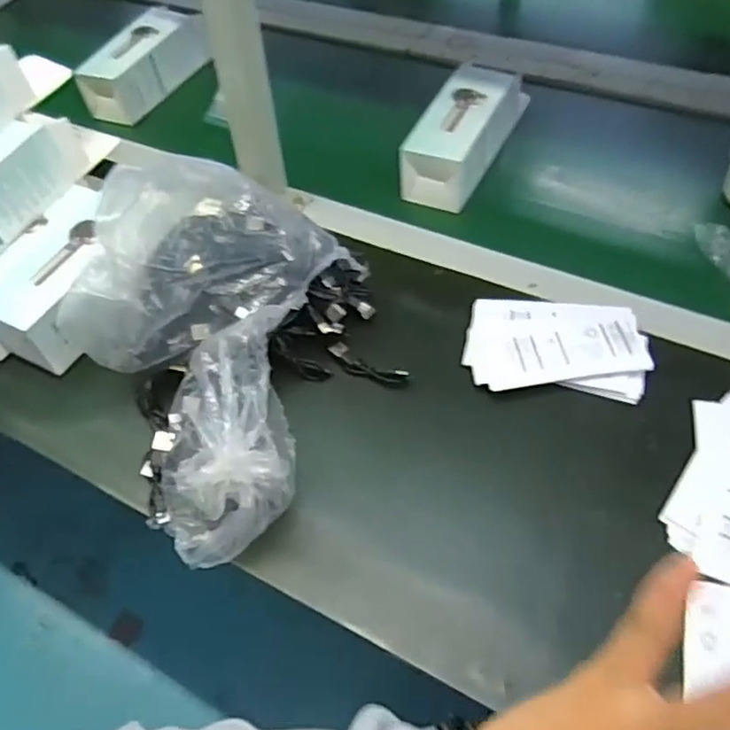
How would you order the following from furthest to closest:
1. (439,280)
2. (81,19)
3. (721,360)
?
(81,19) → (439,280) → (721,360)

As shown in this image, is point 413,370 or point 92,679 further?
point 92,679

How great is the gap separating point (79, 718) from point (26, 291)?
0.906m

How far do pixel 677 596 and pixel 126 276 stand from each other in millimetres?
371

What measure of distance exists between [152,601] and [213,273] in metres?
0.877

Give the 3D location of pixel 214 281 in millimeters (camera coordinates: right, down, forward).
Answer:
(-109, -61, 465)

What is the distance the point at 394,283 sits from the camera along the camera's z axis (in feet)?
1.803

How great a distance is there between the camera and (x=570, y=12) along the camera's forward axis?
3.693 feet

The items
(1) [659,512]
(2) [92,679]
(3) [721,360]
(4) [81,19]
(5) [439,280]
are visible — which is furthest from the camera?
(4) [81,19]

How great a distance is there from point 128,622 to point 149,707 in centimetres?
14.5

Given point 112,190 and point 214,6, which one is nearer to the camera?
point 112,190

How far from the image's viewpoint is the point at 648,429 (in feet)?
1.505

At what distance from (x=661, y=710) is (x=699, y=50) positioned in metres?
1.159

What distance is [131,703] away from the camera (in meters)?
1.097

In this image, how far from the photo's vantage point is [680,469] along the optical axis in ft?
1.429

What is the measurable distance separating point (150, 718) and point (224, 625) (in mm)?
192

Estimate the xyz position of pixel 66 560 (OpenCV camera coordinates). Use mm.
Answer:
(-562, 367, 1205)

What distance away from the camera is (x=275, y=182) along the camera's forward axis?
63.3 cm

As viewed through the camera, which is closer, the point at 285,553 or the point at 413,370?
the point at 285,553

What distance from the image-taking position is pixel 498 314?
516 millimetres

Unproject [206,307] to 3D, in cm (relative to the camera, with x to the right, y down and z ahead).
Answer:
(-11.7, -4.2, 47.4)

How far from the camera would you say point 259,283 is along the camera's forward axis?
1.557 feet

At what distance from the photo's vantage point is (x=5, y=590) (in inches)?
47.39
